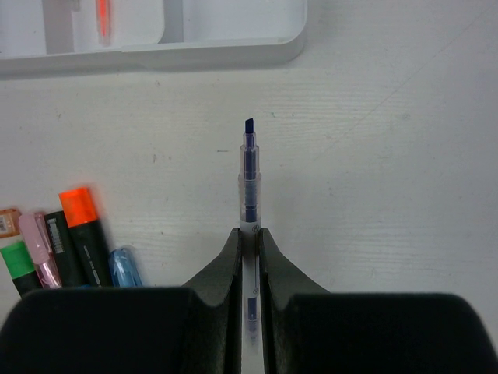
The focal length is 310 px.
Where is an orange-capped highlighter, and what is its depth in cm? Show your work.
Pixel: (78, 206)
Edge pixels: (74, 243), (103, 233)
Apparent span = √((103 - 74)² + (243 - 233)²) = 31 px
True span ≈ 2.7 cm
Depth = focal length × true span / apparent span = 310 × 2.7 / 31 = 27.0 cm
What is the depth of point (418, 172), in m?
0.244
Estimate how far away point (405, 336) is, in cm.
3.1
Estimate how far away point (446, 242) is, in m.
0.246
